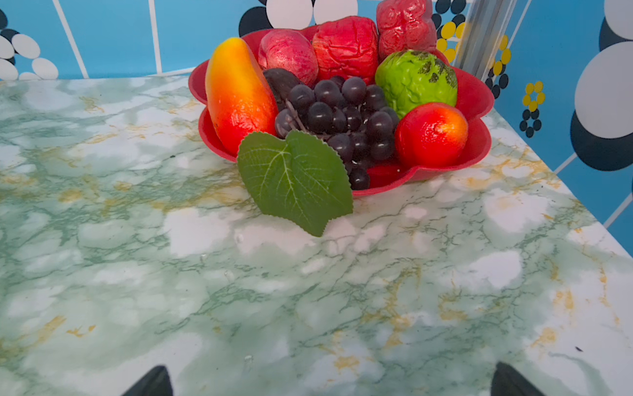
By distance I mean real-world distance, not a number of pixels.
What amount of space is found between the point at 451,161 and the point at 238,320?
16.0cm

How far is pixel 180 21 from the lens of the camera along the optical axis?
0.385 m

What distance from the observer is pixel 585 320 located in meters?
0.194

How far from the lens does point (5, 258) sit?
214mm

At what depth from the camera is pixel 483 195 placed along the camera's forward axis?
0.264 m

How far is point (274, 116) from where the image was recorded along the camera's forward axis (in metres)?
0.219

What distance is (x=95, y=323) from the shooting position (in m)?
0.188

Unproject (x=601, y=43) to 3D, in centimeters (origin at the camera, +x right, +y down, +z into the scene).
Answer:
(26.6, -13.6, 29.2)

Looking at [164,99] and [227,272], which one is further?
[164,99]

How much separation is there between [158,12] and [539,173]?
428mm

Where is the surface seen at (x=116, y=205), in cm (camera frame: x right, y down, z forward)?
(-14.6, 0.5, 24.7)

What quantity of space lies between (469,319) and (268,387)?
120 millimetres

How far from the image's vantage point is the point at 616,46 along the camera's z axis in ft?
0.915

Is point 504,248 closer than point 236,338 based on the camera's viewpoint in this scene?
No

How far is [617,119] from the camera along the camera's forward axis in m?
0.282

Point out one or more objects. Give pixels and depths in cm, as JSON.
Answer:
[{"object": "yellow-orange mango", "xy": [237, 93], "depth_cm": 21.3}, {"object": "bumpy green fruit", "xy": [417, 79], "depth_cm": 25.6}, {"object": "red flower-shaped plate", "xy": [477, 148], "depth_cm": 22.7}]

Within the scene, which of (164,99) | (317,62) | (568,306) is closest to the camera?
(568,306)

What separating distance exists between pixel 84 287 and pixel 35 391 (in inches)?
2.09
